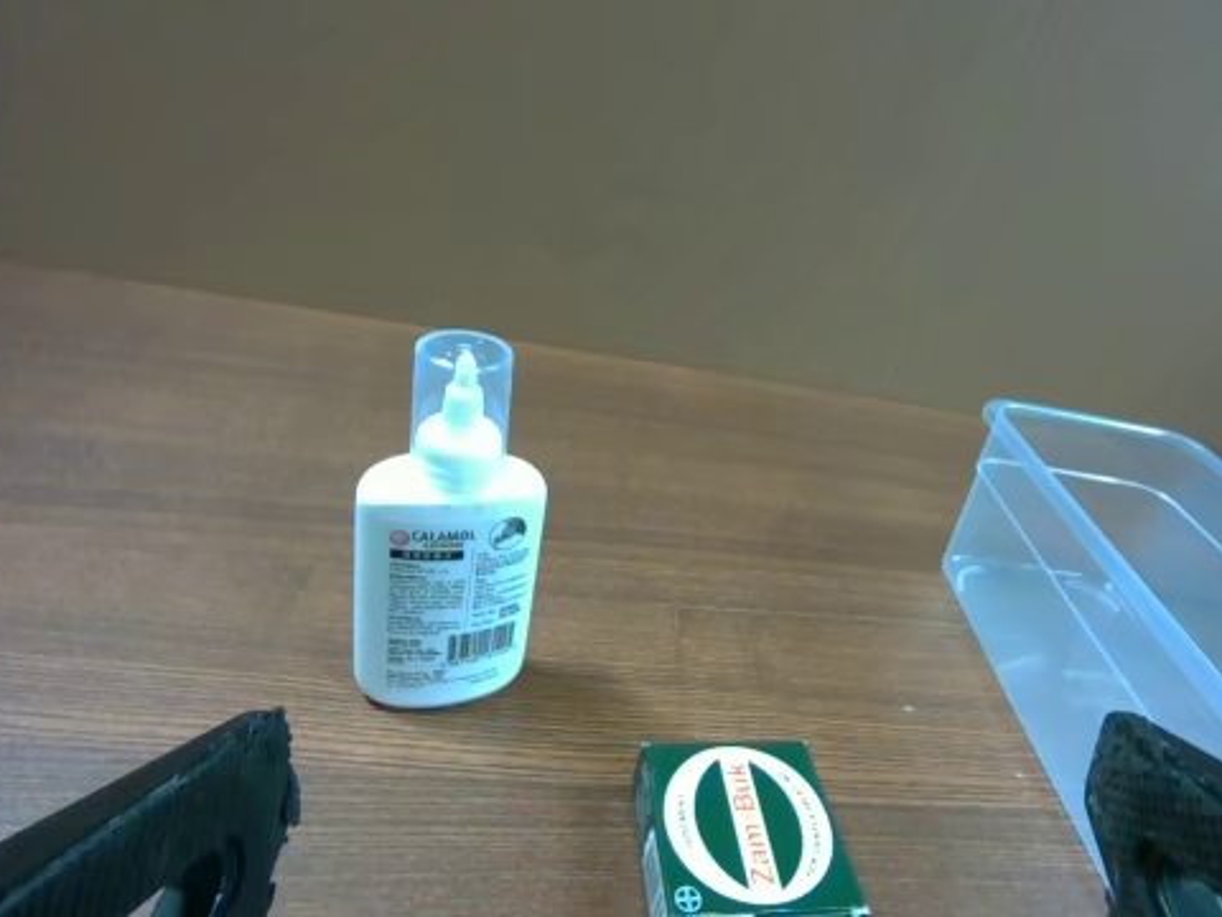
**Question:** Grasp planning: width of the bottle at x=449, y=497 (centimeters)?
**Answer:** Roughly 6.1 cm.

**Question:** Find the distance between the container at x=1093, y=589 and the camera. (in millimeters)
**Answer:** Roughly 335 mm.

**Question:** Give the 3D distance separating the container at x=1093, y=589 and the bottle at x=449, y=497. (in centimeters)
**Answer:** Roughly 25.4 cm.

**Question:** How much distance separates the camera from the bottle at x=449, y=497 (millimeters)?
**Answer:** Roughly 262 mm.

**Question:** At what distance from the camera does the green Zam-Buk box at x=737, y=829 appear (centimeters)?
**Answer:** Roughly 26.2 cm.

